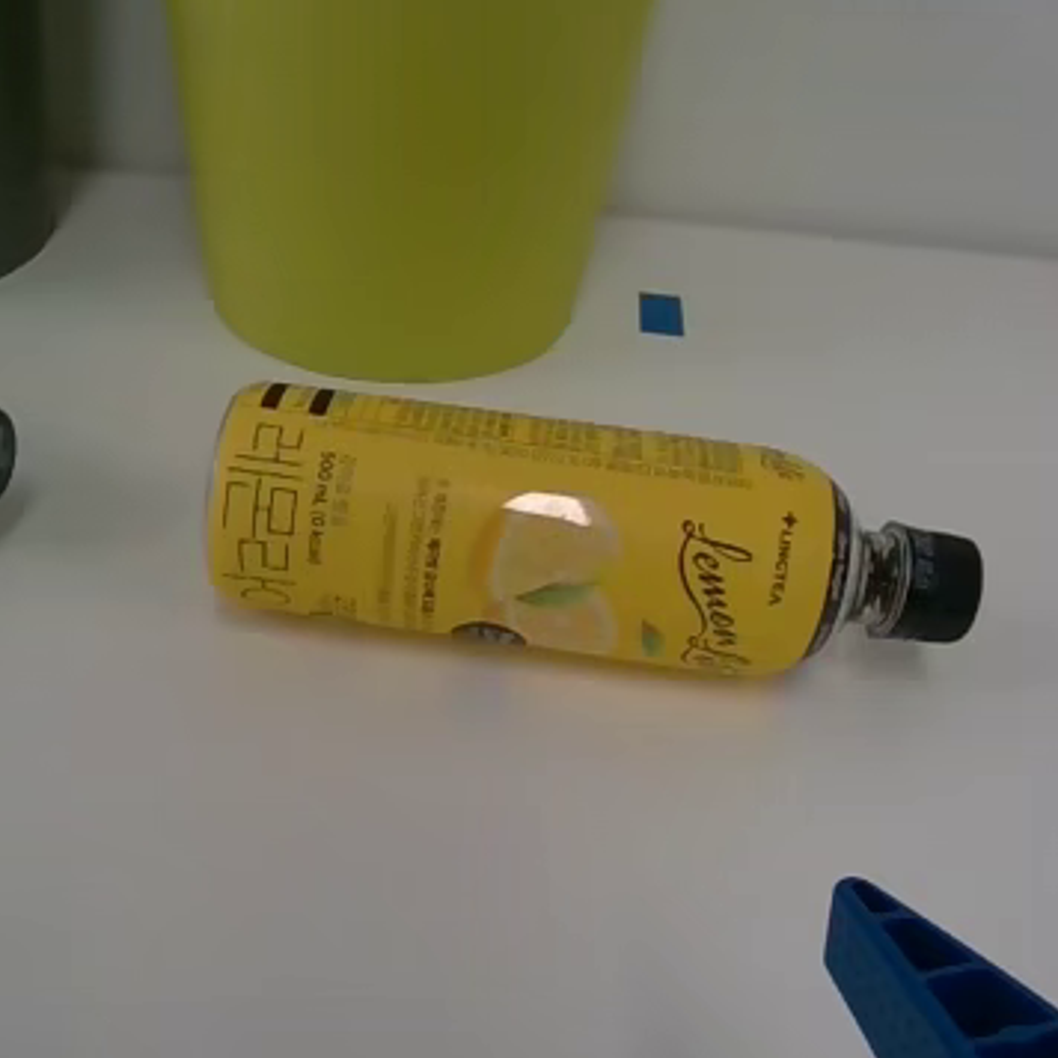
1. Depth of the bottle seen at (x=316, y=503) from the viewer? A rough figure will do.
30 centimeters
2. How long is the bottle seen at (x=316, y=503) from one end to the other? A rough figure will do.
20 centimeters
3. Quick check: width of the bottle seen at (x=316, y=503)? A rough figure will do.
6 centimeters
